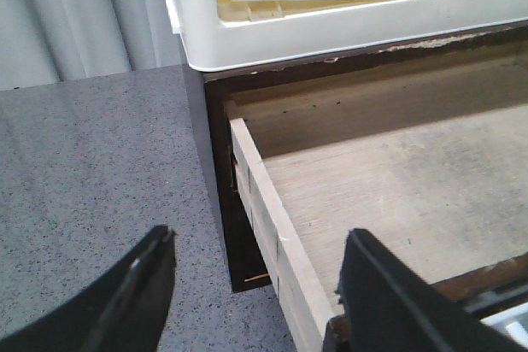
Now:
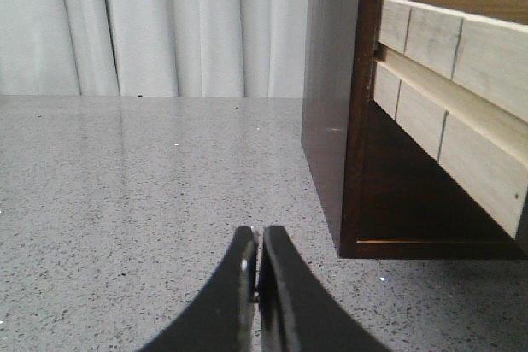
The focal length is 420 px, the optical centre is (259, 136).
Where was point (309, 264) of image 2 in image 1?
[210, 307]
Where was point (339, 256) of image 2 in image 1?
[233, 291]
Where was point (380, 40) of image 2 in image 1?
[234, 153]
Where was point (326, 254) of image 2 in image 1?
[223, 291]
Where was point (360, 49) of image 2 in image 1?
[219, 163]
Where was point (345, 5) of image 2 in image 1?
[201, 110]
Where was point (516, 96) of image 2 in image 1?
[306, 331]
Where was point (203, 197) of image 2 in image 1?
[110, 243]
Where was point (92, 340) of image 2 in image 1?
out of view
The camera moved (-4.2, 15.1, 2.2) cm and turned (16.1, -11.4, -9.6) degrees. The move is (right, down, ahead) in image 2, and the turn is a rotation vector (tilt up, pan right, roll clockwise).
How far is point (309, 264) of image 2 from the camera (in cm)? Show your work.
Same point in image 1: (210, 307)
Lens distortion: small
Corrected for the turn = (210, 307) rotated by (-16.1, 11.4, 9.6) degrees = (249, 458)
Disparity in y = 458 - 264 = 194 px
Pixels from centre = 458 - 136 = 322 px
Depth = (focal length * move down - pixels from centre * move ahead) / disparity = (420 * 15.1 - 322 * 2.2) / 194 = (6342 - 708.4) / 194 = 5633.6 / 194 = 29.0 cm
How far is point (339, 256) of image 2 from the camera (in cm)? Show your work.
Same point in image 1: (233, 291)
Lens distortion: small
Corrected for the turn = (233, 291) rotated by (-16.1, 11.4, 9.6) degrees = (279, 445)
Disparity in y = 445 - 256 = 189 px
Pixels from centre = 445 - 136 = 309 px
Depth = (focal length * move down - pixels from centre * move ahead) / disparity = (420 * 15.1 - 309 * 2.2) / 189 = (6342 - 679.8) / 189 = 5662.2 / 189 = 30.0 cm
